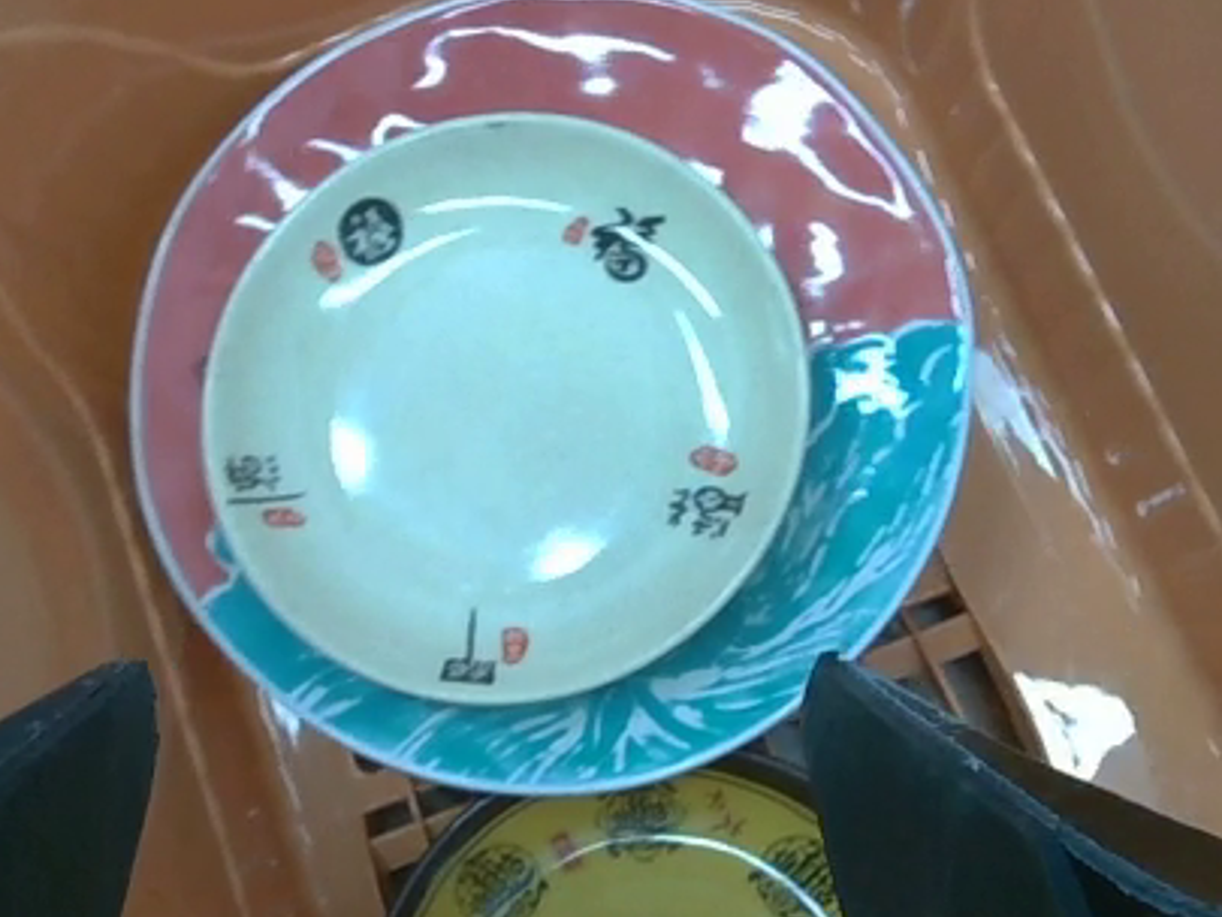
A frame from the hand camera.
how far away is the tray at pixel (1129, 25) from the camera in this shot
It's roughly 9.4 in from the lens.
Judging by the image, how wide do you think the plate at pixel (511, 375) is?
Looks like 6.0 in.
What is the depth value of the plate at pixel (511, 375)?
Maybe 12.3 in.
